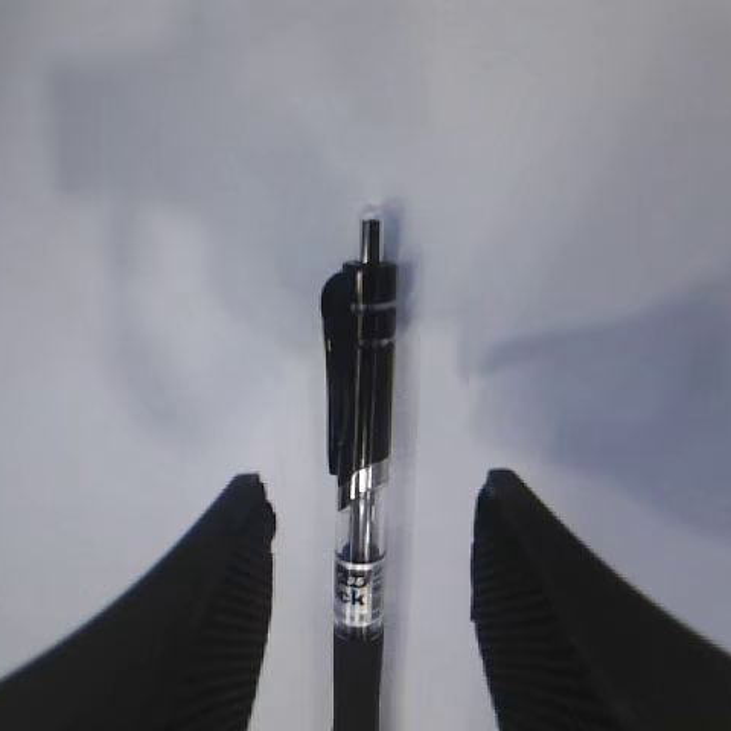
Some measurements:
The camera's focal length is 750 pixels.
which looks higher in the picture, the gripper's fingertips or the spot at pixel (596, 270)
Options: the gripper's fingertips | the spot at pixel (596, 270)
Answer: the spot at pixel (596, 270)
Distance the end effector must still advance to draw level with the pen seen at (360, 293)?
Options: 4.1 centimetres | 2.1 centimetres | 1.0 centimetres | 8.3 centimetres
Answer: 4.1 centimetres
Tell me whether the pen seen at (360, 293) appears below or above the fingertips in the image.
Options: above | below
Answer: above
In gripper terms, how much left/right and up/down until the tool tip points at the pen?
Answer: 0.1 centimetres left and 1.9 centimetres up
